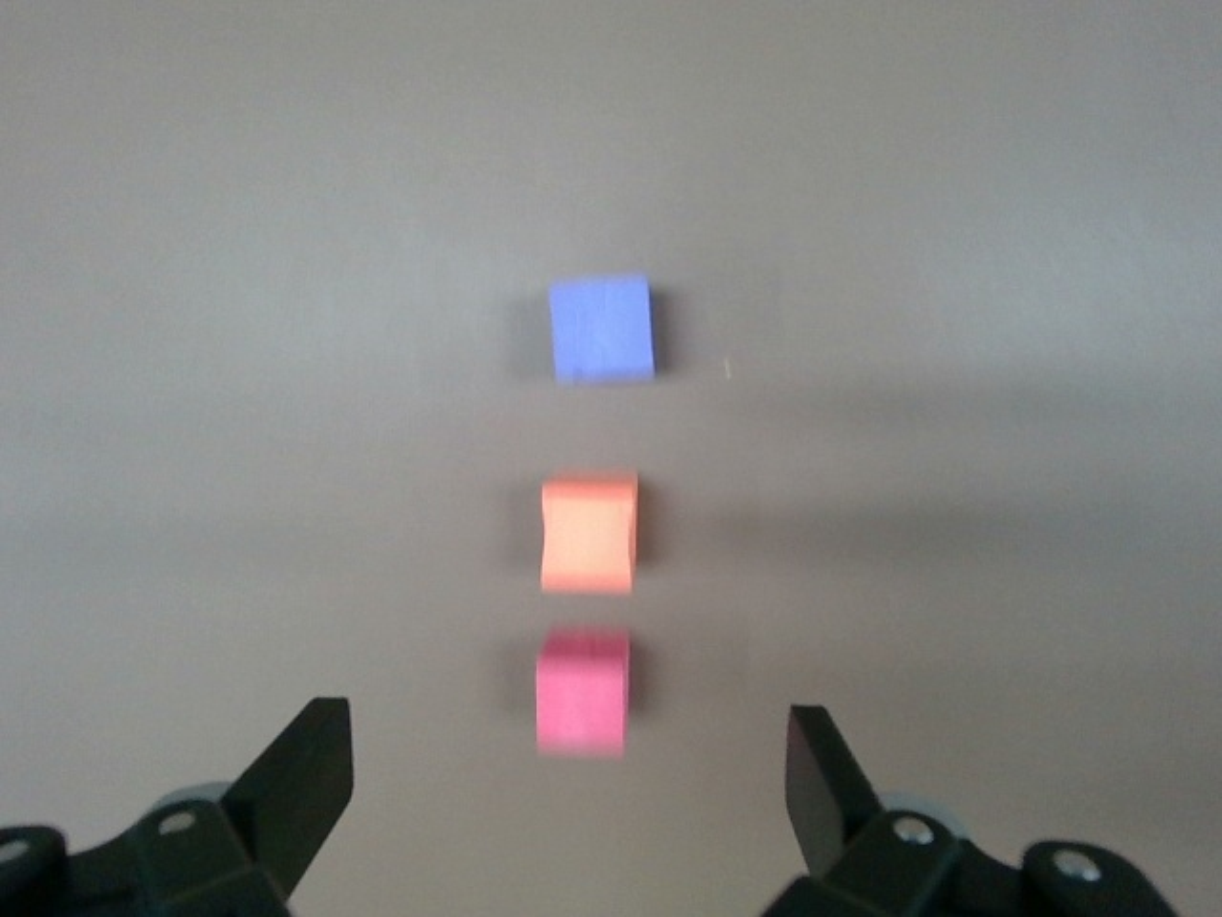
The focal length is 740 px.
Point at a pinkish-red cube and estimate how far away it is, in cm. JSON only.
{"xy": [583, 660], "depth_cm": 50.5}
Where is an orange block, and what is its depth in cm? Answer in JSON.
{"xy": [587, 507], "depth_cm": 51.3}
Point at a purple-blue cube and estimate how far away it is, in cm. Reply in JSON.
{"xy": [600, 314], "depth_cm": 45.7}
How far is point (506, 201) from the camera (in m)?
0.503
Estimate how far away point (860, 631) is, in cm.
53.8
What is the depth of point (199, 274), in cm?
52.4
